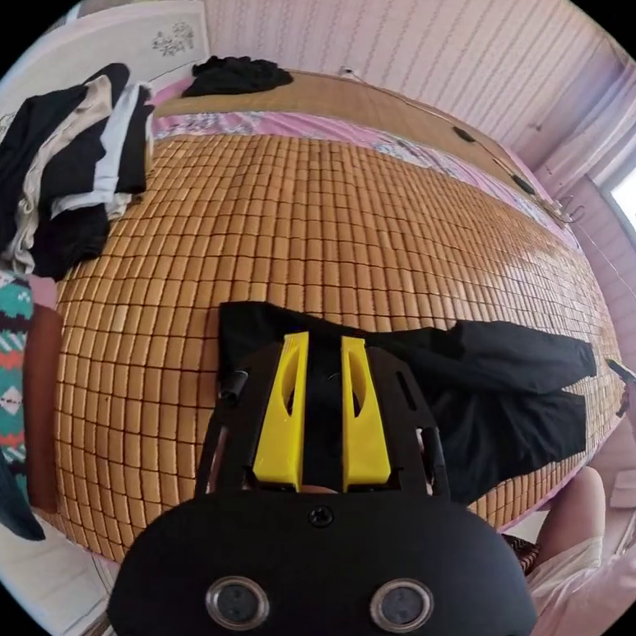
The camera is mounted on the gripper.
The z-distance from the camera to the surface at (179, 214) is 35.9 centimeters.
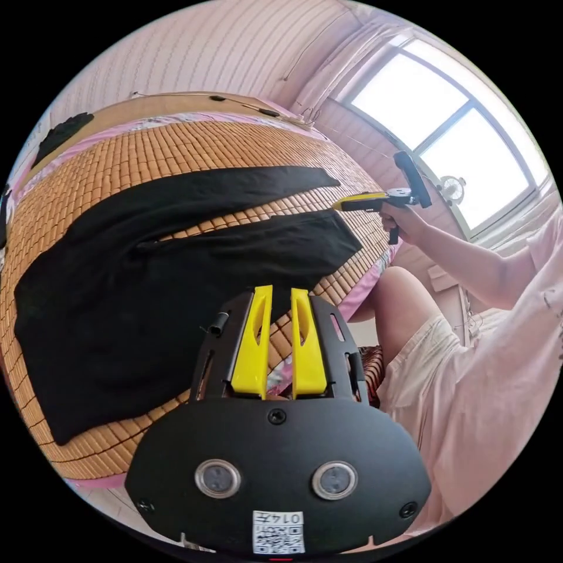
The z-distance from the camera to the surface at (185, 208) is 27.2 centimeters.
